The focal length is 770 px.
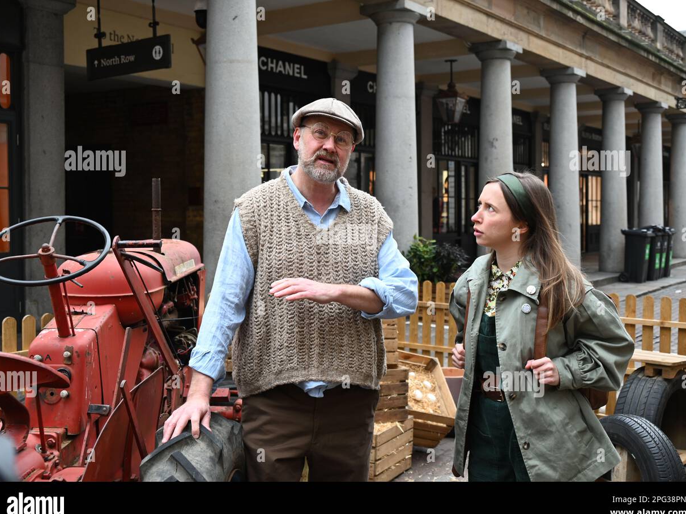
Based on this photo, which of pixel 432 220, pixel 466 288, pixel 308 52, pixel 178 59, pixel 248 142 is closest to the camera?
pixel 466 288

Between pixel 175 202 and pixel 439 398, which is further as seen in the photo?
pixel 175 202

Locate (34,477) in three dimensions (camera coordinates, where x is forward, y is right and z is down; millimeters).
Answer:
(2976, -1197, 855)

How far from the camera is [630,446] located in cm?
441

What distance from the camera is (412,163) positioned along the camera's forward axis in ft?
38.8

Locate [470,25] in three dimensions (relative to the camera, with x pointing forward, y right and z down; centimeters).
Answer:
(1317, 219, -397)

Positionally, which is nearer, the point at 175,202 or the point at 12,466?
the point at 12,466

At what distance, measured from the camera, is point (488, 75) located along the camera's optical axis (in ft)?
47.3

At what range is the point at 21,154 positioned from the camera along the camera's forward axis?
9722 millimetres

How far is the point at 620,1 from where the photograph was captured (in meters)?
20.1

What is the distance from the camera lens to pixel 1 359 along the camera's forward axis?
2846mm

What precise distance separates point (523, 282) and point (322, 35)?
12.7 meters

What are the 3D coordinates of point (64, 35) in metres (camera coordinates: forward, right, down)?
(10.80, -3.91, -3.11)

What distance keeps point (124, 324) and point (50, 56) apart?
686cm

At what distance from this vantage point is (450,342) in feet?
26.6

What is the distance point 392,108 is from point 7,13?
5.38 meters

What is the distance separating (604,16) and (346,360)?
60.3 ft

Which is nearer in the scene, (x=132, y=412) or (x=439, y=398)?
(x=132, y=412)

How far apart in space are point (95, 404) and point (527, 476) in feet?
6.38

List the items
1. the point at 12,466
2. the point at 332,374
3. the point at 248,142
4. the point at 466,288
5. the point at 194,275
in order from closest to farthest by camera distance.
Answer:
1. the point at 12,466
2. the point at 332,374
3. the point at 466,288
4. the point at 194,275
5. the point at 248,142

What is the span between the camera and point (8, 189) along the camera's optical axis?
9.74 m

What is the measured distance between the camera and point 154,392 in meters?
4.10

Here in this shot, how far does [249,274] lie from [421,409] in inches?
136
